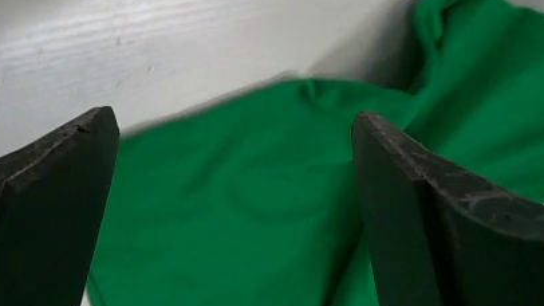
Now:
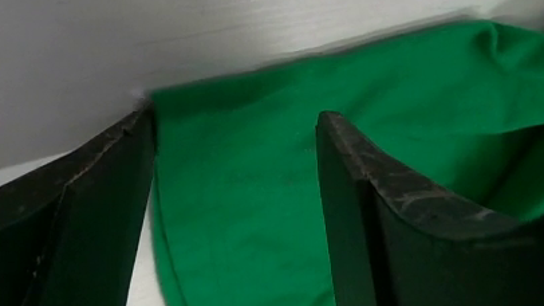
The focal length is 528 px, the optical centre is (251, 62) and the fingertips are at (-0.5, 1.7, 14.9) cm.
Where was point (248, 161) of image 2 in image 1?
[145, 206]
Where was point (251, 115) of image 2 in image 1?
[136, 168]
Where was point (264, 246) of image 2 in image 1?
[181, 283]
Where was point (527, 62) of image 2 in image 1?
[339, 102]
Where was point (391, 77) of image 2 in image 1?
[242, 128]
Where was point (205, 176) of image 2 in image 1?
[113, 221]
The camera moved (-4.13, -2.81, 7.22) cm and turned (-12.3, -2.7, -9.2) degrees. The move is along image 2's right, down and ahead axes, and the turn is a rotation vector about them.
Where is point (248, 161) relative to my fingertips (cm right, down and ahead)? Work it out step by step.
In image 1: (145, 206)
Lens distortion: small
Corrected for the turn = (145, 206) rotated by (12.3, 2.7, 9.2) degrees = (162, 73)
Disparity in y = 73 - 161 = -88 px
Pixels from centre = 73 - 62 = 11 px
Depth = (focal length * move down - pixels from centre * move ahead) / disparity = (528 * (-2.81) - 11 * 7.22) / (-88) = (-1483.68 - 79.42) / (-88) = -1563.1 / (-88) = 17.8 cm
Right of the camera = (x - centre x) * depth / focal length = (248 - 251) * 17.8 / 528 = -0.1 cm
Down from the camera = (y - centre y) * depth / focal length = (161 - 62) * 17.8 / 528 = 3.3 cm
Offset = (right, down, depth) - fingertips = (-0.1, 3.3, 17.8) - (-0.5, 1.7, 14.9) = (0.4, 1.6, 2.9) cm
Between the fingers? no
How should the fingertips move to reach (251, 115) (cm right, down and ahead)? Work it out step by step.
In image 1: (136, 168)
Lens distortion: small
Corrected for the turn = (136, 168) rotated by (12.3, 2.7, 9.2) degrees = (157, 36)
Disparity in x = 157 - 251 = -94 px
Pixels from centre = 157 - 251 = -94 px
Depth = (focal length * move right - pixels from centre * move ahead) / disparity = (528 * (-4.13) - (-94) * 7.22) / (-94) = (-2180.64 - (-678.68)) / (-94) = -1501.96 / (-94) = 16.0 cm
Right of the camera = (x - centre x) * depth / focal length = (251 - 251) * 16.0 / 528 = 0.0 cm
Down from the camera = (y - centre y) * depth / focal length = (115 - 62) * 16.0 / 528 = 1.6 cm
Offset = (right, down, depth) - fingertips = (0.0, 1.6, 16.0) - (-0.5, 1.7, 14.9) = (0.5, -0.1, 1.1) cm
Between the fingers? maybe
